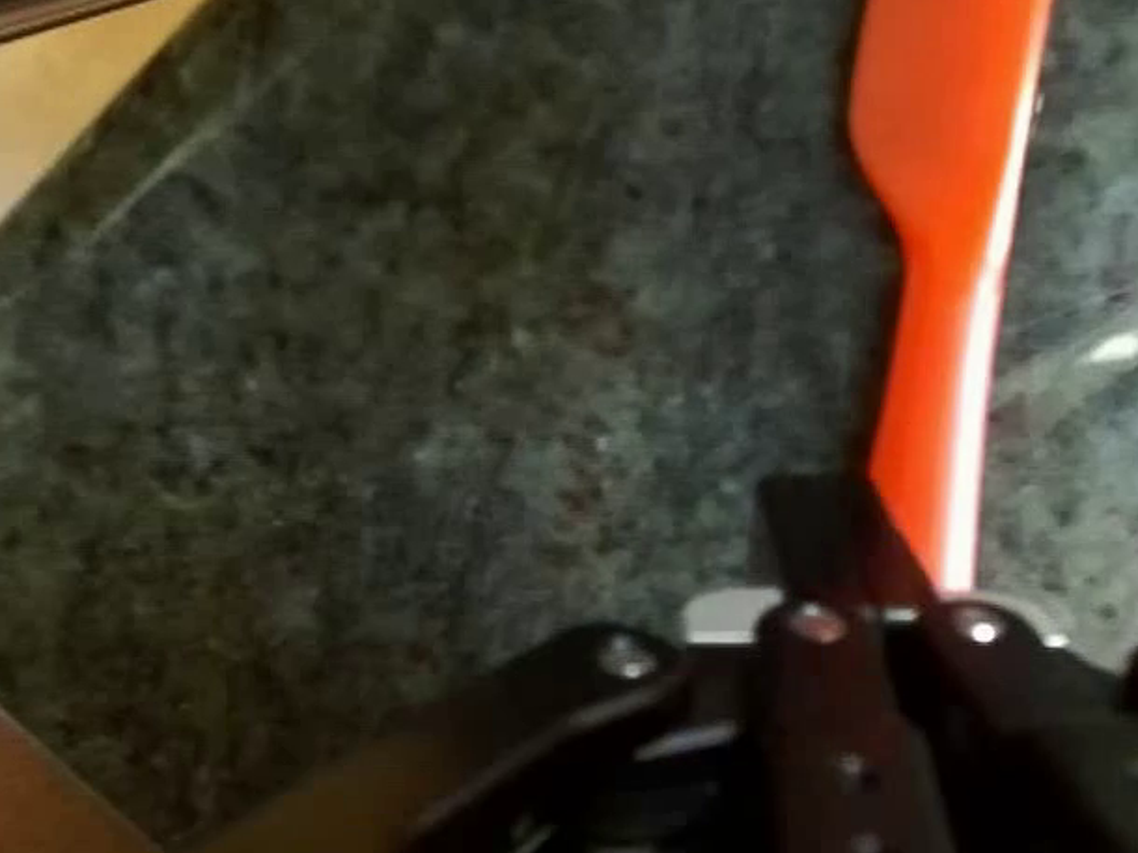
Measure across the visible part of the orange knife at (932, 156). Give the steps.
Actual size ~ 2.2 cm
Endpoints: (850, 143), (1024, 171)
Apparent size = sqrt((1024 - 850)**2 + (171 - 143)**2) = 176 px
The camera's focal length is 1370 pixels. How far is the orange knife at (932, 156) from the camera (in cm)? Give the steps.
Depth = focal length * actual size / apparent size = 1370 * 2.2 / 176 = 17.1 cm
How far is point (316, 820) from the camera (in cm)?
9.9
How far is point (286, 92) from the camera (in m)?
0.191
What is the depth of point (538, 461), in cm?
20.9
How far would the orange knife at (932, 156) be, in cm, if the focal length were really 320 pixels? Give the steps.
Depth = focal length * actual size / apparent size = 320 * 2.2 / 176 = 4.0 cm
